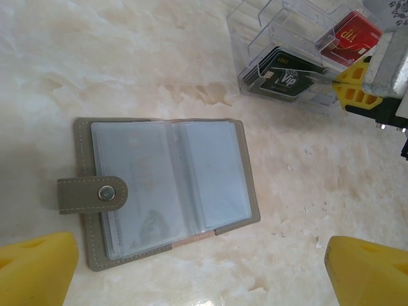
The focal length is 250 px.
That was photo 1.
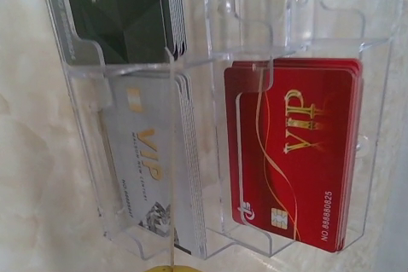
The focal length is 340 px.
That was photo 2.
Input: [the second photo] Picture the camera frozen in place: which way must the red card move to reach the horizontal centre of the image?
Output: left
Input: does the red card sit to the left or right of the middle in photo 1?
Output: right
